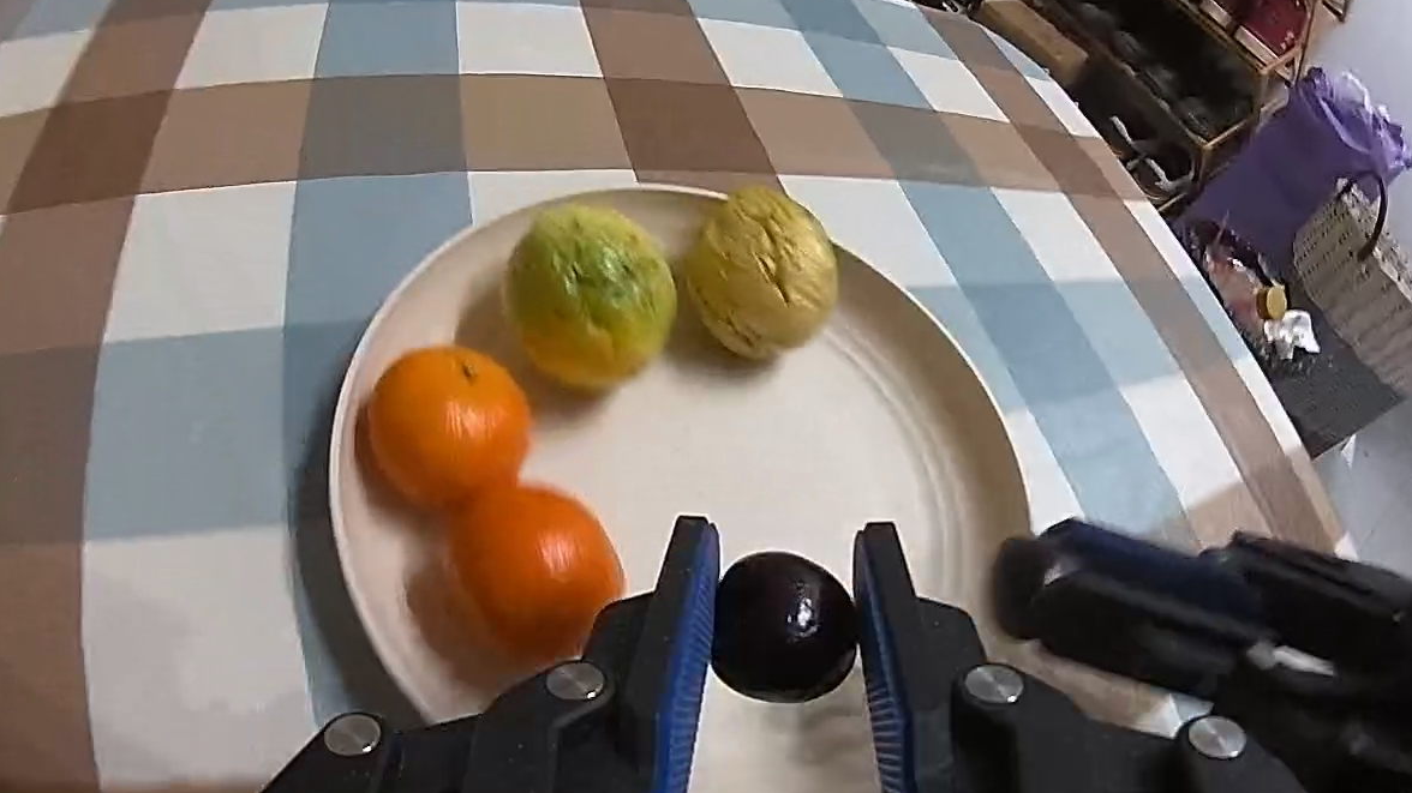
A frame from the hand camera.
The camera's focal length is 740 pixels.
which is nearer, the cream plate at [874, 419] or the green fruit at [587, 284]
The green fruit.

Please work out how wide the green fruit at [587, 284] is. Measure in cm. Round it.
About 5 centimeters.

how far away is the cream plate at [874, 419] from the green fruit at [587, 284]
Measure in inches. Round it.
About 5 inches.

